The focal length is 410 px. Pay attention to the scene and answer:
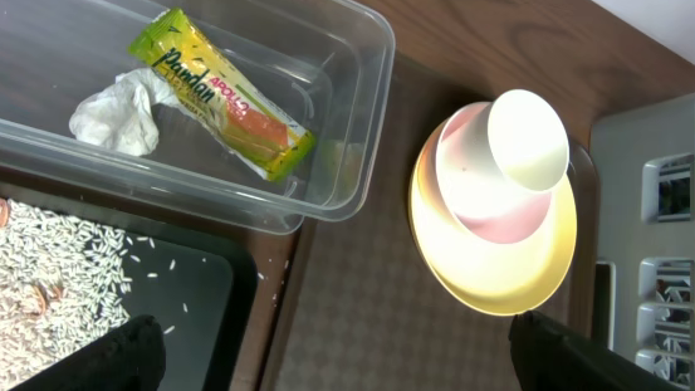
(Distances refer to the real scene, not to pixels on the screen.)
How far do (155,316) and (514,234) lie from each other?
0.920 feet

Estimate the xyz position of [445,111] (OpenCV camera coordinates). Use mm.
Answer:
(93, -80, 389)

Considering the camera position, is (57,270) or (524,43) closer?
(57,270)

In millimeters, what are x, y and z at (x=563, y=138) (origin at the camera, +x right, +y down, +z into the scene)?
(163, -43, 310)

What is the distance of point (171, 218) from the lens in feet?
0.92

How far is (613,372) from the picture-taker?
2.60 inches

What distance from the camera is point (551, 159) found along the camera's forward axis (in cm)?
30.8

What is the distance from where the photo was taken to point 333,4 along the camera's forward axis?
247mm

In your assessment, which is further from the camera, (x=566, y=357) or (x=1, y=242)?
(x=1, y=242)

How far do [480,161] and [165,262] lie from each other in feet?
0.76

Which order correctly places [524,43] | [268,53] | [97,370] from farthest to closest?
[524,43] → [268,53] → [97,370]

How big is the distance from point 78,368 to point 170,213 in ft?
0.75

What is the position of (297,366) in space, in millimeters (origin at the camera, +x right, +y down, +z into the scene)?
(-37, 125, 299)

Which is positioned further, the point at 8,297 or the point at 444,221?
the point at 444,221

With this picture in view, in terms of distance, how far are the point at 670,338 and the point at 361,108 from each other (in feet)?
1.07

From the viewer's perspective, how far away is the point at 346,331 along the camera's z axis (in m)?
0.32

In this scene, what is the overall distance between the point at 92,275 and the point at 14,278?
42 mm

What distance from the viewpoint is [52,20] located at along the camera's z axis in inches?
10.68

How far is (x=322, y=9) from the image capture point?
0.25 m

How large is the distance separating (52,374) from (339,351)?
0.27m

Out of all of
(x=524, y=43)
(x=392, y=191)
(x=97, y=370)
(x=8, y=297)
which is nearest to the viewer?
(x=97, y=370)

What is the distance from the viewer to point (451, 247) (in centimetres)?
36.6

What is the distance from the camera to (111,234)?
26.5 cm
